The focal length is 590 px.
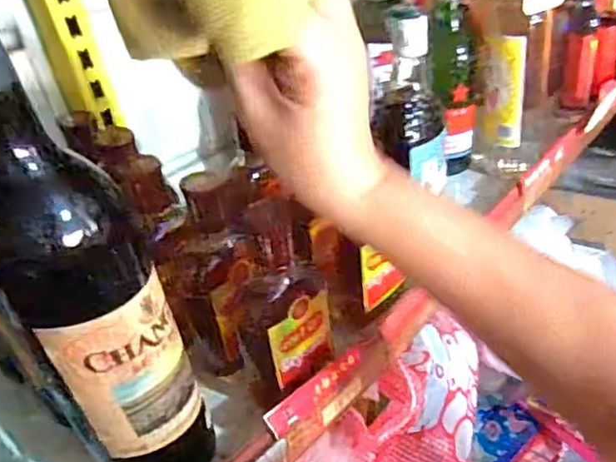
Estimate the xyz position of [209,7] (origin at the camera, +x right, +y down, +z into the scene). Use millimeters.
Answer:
(-35, -88, 274)

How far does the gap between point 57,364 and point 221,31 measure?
185mm

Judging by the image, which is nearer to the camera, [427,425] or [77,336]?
[77,336]

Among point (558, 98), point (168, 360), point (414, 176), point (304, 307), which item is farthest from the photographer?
point (558, 98)

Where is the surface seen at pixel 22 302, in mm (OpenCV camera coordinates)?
(-130, 38, 320)

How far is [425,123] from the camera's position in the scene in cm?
54.6

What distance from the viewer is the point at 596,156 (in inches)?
40.09

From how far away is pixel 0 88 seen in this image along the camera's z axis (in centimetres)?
28.7

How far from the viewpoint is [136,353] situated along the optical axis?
337 mm

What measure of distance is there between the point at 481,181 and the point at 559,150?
0.108 m

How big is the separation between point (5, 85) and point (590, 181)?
3.226 ft

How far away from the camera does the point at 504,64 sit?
0.635 m

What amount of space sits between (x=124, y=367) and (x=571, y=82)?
28.53 inches

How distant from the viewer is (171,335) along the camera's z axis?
363 millimetres

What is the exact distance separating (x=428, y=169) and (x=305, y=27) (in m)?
0.297

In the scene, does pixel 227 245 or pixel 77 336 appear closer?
pixel 77 336

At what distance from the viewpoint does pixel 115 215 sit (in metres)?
0.327

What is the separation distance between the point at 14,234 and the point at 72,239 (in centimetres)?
2.2

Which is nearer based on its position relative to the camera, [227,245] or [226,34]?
[226,34]

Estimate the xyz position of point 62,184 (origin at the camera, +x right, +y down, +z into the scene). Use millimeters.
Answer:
(-106, -18, 310)

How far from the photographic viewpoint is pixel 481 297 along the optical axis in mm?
321

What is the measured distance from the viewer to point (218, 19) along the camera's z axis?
27.4cm

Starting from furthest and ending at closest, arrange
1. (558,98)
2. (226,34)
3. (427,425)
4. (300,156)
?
(558,98) > (427,425) > (300,156) > (226,34)
